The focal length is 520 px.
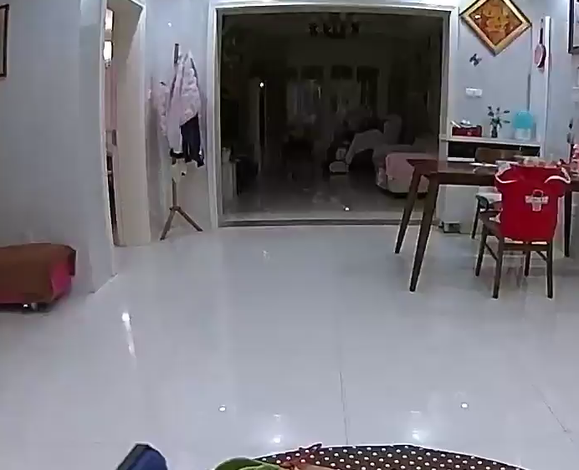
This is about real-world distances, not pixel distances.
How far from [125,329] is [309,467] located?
7.967 ft

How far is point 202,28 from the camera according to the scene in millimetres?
4598

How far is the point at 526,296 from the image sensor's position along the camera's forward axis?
2.962 meters

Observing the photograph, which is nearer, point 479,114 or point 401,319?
point 401,319

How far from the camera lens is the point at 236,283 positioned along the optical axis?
11.127ft

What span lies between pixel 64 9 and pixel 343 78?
338.2cm

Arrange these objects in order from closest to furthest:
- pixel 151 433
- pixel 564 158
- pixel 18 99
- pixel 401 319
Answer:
pixel 151 433, pixel 401 319, pixel 18 99, pixel 564 158

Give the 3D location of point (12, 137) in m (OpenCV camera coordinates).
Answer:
(-1.918, -0.712, 3.160)

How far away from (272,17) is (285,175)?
1.840m

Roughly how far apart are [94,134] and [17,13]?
42.34 inches

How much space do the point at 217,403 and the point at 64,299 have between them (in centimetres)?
179.6

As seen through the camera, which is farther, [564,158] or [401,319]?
[564,158]

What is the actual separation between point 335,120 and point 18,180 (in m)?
3.624

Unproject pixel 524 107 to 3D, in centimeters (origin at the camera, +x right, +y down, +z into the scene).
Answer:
(218.7, -128.4, 449.7)

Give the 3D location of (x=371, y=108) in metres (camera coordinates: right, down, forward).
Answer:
(0.889, -1.456, 5.731)

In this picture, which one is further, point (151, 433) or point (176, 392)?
point (176, 392)

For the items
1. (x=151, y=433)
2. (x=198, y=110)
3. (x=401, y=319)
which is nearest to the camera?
(x=151, y=433)

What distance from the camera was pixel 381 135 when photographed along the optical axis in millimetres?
5796

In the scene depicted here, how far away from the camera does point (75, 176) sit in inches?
127.88

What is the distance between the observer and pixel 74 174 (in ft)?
10.655

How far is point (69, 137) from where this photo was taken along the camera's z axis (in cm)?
320.3

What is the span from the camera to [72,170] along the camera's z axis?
3.244m

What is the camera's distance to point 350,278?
345.0 cm
